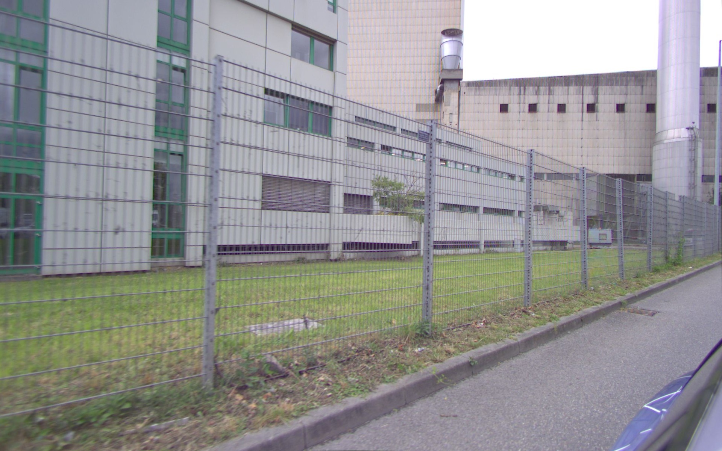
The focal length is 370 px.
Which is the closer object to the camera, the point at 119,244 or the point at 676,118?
the point at 119,244

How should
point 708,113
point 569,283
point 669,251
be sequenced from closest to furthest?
point 569,283
point 669,251
point 708,113

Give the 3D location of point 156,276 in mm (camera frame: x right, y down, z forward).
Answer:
(-6365, 1708, 11892)

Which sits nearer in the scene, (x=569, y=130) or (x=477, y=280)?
(x=477, y=280)

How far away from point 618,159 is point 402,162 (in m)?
54.5

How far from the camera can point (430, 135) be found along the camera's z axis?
14.2ft

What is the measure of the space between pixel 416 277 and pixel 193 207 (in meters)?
11.2

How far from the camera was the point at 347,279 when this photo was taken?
7621mm

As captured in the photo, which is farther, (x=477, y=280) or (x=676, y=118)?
(x=676, y=118)

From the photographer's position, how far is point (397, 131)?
3976 millimetres

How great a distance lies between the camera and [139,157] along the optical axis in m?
13.8

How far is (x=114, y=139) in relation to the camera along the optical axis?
13299mm

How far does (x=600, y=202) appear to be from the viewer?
8.16 meters

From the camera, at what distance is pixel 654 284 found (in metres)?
8.87

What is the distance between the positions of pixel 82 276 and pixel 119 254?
4.23 feet

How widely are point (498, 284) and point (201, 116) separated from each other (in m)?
6.80

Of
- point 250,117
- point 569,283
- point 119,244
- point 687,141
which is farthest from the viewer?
point 687,141

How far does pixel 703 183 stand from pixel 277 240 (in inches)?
2685

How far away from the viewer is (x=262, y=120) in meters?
2.93

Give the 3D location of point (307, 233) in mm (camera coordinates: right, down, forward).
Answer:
(-2562, 639, 19392)

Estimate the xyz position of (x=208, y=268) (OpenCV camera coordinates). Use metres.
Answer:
(-5.87, 1.83, 14.82)

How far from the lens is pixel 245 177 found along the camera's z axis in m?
17.3

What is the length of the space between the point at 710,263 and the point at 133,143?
22.0 metres
